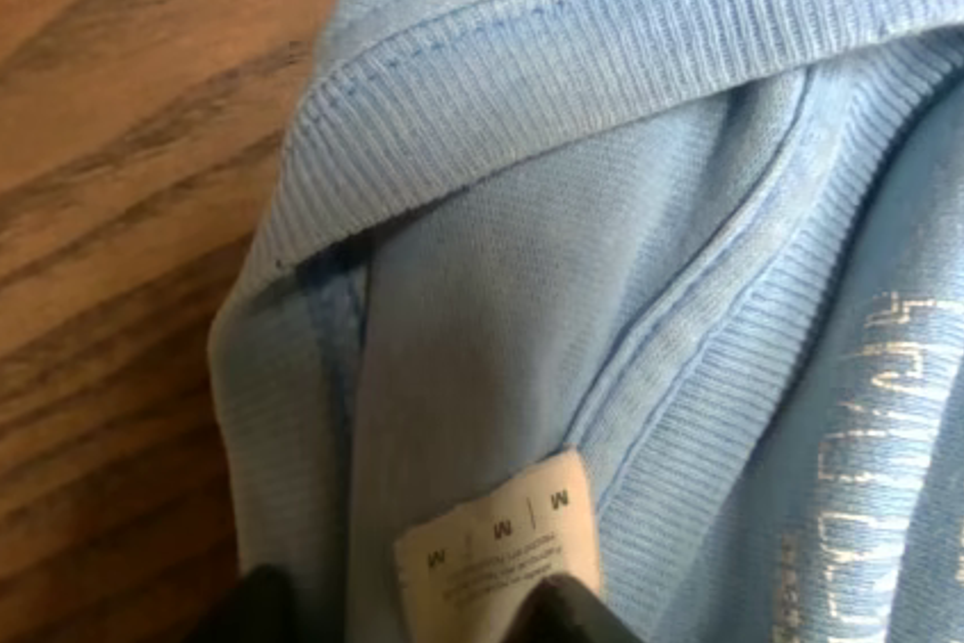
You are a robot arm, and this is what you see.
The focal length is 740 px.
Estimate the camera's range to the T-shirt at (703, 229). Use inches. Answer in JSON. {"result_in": 3.4}
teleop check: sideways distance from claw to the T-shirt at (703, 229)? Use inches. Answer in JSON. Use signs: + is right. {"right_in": 1.4}
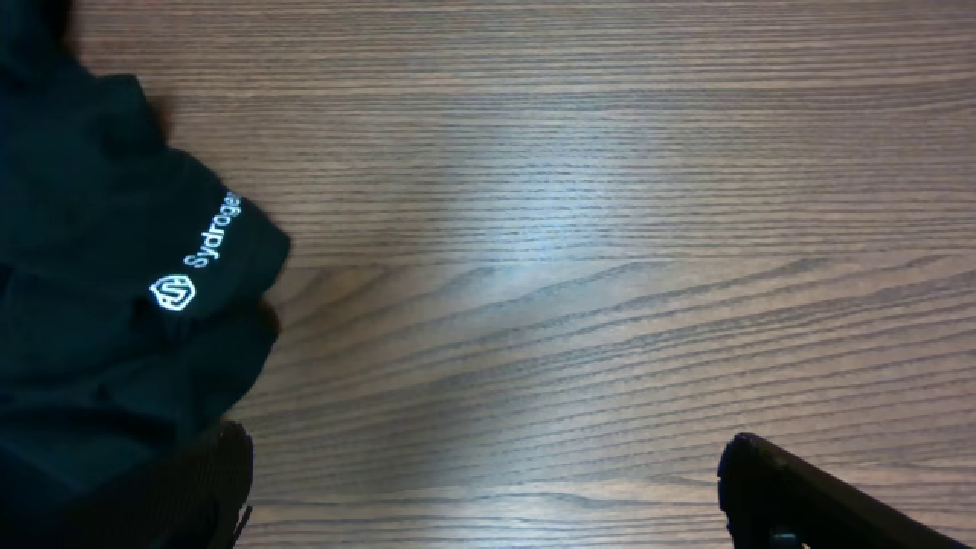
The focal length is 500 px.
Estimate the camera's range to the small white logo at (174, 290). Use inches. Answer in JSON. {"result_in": 8.4}
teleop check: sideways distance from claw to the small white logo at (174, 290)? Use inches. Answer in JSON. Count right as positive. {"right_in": -5.4}
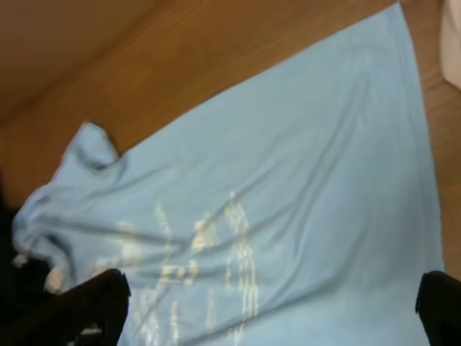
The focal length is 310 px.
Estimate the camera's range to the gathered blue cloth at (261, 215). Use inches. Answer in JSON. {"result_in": 16.2}
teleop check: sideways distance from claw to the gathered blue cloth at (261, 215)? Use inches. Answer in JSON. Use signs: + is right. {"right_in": -0.7}
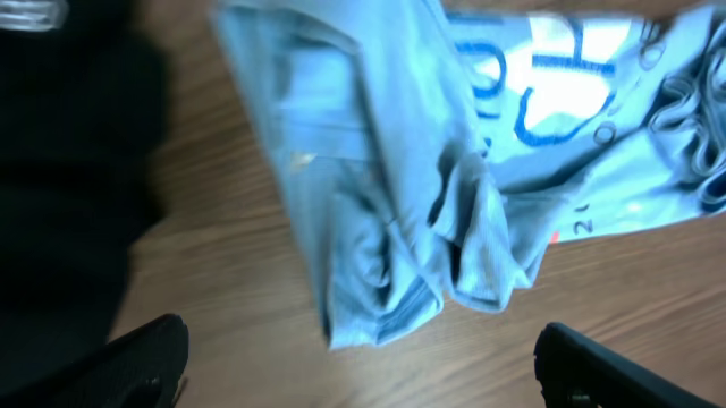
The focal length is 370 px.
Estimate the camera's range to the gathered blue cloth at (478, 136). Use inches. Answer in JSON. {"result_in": 7.7}
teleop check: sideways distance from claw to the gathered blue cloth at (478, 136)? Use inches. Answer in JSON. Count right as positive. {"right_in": 2.4}
